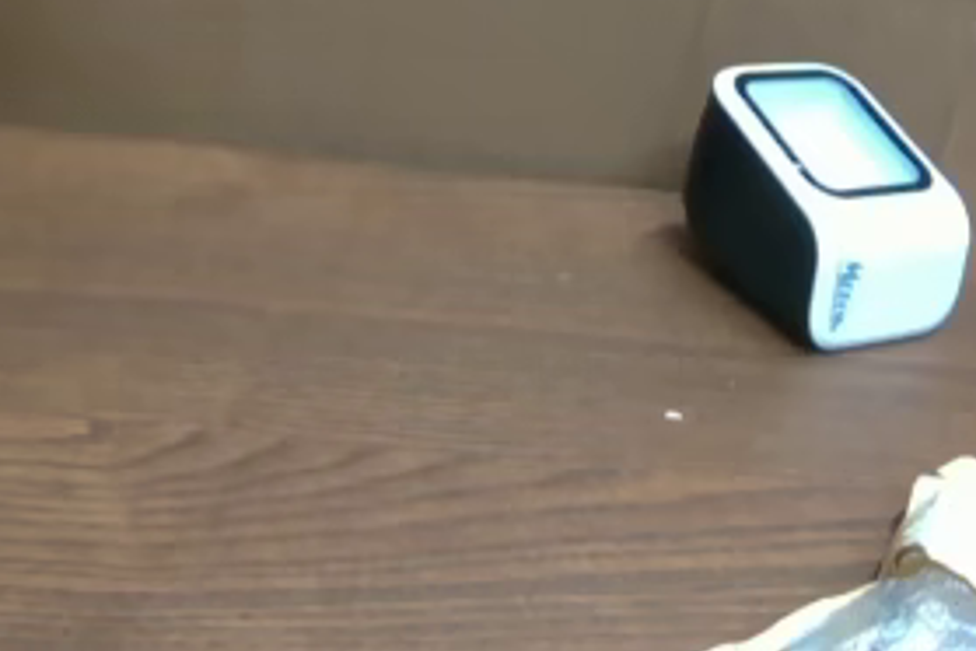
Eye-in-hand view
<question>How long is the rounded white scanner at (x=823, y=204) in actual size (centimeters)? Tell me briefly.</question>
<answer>The overall length of the rounded white scanner at (x=823, y=204) works out to 14.3cm.</answer>
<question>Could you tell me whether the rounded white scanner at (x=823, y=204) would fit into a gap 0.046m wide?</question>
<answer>no</answer>
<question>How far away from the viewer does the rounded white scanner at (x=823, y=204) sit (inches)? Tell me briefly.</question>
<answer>The camera is separated from the rounded white scanner at (x=823, y=204) by 18.7in.</answer>
